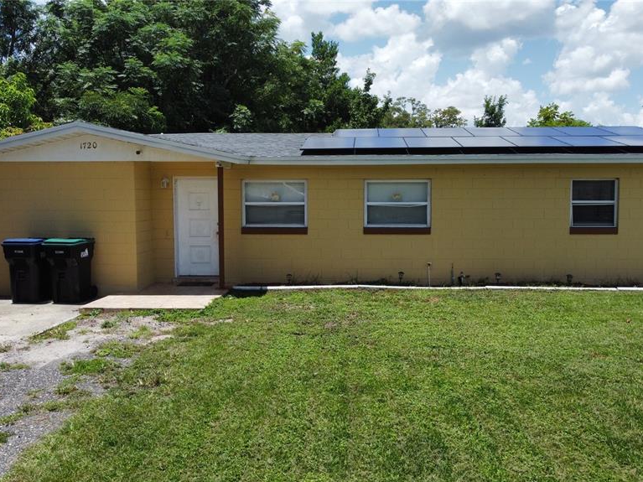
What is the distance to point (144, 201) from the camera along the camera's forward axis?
1092 cm

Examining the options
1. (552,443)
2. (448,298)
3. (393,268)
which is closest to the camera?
(552,443)

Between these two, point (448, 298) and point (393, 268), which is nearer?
point (448, 298)

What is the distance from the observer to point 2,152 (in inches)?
409

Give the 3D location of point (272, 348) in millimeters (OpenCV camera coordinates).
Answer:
(-564, 1232, 6622)

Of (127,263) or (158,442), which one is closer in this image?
(158,442)

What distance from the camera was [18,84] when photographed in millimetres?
18640

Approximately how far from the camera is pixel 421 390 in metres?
5.15

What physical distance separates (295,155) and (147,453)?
743cm

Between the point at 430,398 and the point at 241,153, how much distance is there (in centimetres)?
694

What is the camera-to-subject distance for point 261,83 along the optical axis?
82.0 feet

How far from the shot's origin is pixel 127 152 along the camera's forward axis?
33.4 feet

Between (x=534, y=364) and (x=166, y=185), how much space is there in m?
7.92

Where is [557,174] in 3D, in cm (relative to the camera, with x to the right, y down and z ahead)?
(450, -126, 1075)

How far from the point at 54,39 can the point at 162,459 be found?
24193 millimetres

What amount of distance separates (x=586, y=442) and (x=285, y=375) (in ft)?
8.99

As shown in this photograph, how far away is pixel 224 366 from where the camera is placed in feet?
19.6

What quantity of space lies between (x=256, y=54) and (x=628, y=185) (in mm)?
17924

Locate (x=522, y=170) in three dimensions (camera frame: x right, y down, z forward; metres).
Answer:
(3.83, -1.34, 10.78)

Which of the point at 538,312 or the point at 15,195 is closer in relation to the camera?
the point at 538,312

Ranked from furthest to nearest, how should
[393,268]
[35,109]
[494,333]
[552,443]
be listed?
1. [35,109]
2. [393,268]
3. [494,333]
4. [552,443]

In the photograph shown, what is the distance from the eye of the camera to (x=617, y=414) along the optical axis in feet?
14.9

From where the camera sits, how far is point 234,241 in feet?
37.0
